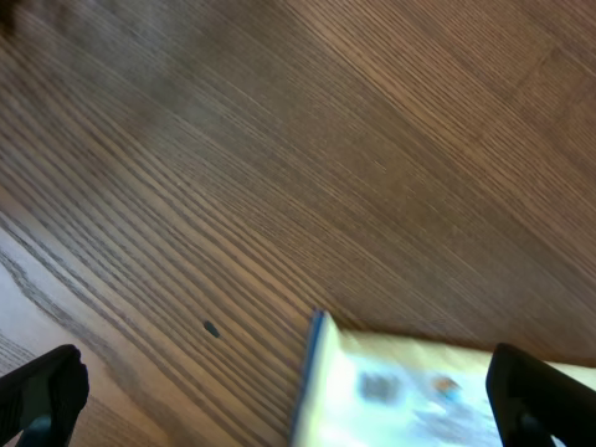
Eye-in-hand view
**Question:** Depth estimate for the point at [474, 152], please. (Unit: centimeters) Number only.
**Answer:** 27.1

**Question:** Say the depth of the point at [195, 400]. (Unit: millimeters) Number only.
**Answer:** 265

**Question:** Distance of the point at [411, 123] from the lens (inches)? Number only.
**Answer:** 10.5

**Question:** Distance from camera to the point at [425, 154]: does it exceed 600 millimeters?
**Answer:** nope

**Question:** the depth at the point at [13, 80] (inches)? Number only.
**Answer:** 9.5

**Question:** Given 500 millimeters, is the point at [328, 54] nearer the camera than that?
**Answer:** yep

